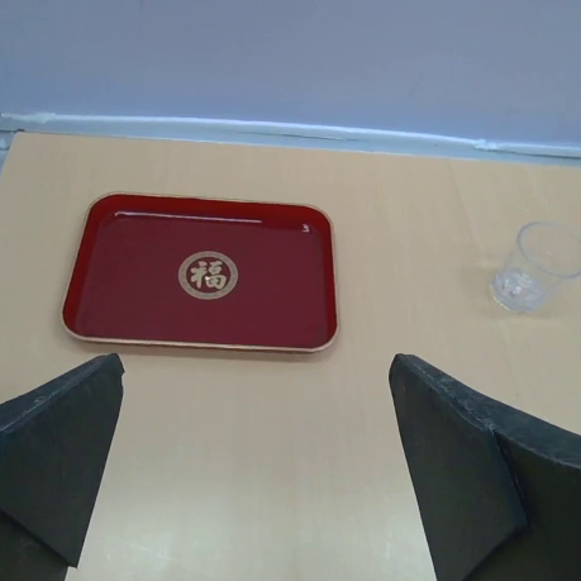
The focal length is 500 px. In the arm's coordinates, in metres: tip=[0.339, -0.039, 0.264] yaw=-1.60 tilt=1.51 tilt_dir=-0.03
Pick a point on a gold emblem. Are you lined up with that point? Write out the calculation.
Gold emblem: at (209, 272)
Spot straight below the gripper: (238, 536)
Error right in the picture ≈ -0.038 m
Error up in the picture ≈ 0.233 m
Picture right, in the arm's axes = (cos(yaw), sin(yaw)) = (cos(-1.60), sin(-1.60)) = (-0.029, -1.000)
Picture up, in the arm's axes = (-sin(yaw), cos(yaw)) = (1.000, -0.029)
Move = error right · picture right + error up · picture up = -0.038 · (-0.029, -1.000) + 0.233 · (1.000, -0.029) = (0.234, 0.031) m
Target = tip + move = (0.339, -0.039) + (0.234, 0.031) = (0.573, -0.008) m
Length of the move = √(0.234² + 0.031²) = 0.236 m
Lined up (within 0.02 m)? 0.236 ≥ 0.02, so no
